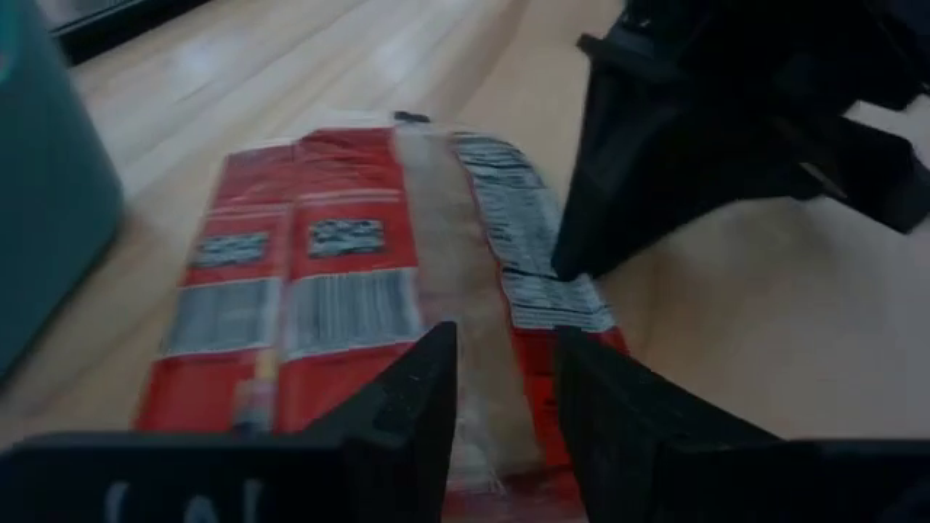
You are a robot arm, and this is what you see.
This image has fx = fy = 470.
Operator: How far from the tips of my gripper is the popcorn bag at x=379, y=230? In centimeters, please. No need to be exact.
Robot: about 9 centimeters
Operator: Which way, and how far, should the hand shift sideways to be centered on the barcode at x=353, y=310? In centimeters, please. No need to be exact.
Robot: left 5 centimeters
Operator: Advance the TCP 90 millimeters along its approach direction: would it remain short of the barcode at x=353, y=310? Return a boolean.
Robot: false
